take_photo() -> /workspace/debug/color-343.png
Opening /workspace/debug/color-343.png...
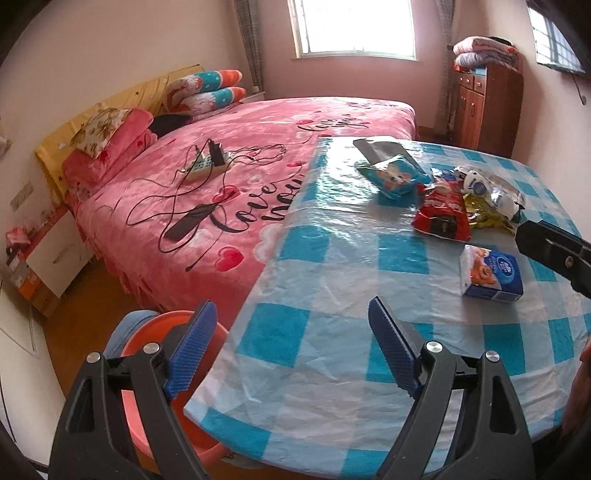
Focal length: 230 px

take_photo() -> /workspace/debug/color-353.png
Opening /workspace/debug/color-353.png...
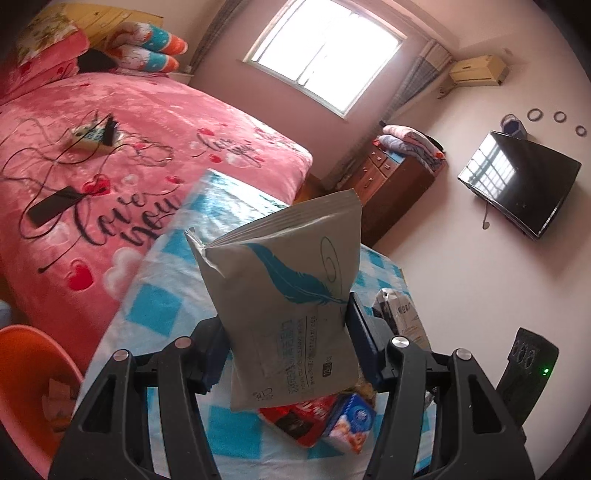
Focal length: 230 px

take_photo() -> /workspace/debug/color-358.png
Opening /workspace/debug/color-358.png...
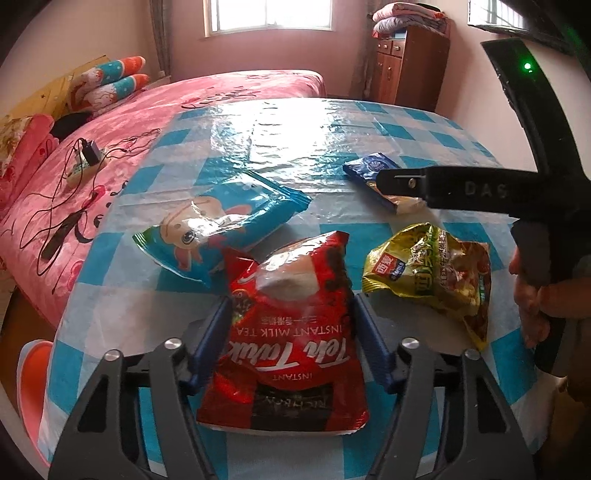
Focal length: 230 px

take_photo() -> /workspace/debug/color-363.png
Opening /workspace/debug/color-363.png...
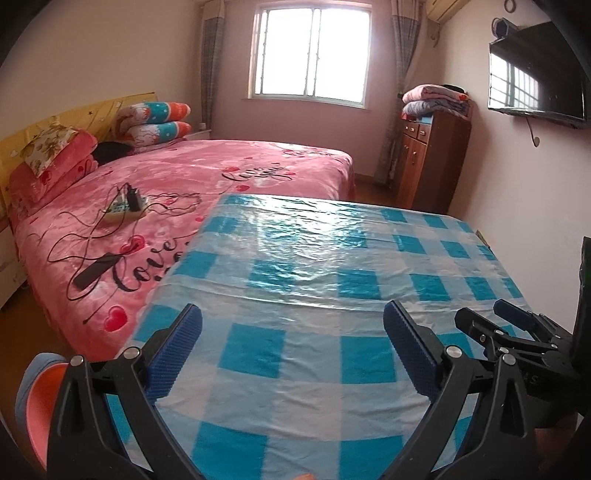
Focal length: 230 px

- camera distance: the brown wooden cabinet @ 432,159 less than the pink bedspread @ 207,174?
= no
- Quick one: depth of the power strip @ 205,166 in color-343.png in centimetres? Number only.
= 68.5
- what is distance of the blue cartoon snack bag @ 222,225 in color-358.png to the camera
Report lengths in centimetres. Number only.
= 12.9
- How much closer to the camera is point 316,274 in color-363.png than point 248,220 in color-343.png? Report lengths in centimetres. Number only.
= 16.6
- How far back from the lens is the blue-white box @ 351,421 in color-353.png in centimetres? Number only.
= 19.7
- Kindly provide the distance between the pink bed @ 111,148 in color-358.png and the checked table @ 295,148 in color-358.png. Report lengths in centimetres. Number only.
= 70.6
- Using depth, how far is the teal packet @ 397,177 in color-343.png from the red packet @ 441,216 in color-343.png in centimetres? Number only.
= 8.7
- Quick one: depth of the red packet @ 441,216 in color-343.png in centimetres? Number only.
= 22.7
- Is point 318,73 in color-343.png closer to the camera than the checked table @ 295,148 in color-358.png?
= no
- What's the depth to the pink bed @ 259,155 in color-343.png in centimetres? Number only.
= 72.7
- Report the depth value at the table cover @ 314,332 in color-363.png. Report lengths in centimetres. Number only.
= 22.0
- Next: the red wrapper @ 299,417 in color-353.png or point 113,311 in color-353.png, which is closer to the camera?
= red wrapper @ 299,417 in color-353.png
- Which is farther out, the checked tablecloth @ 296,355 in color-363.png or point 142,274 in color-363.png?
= point 142,274 in color-363.png
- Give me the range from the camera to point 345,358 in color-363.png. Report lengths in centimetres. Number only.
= 19.4
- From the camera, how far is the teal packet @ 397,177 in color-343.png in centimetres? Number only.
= 28.2
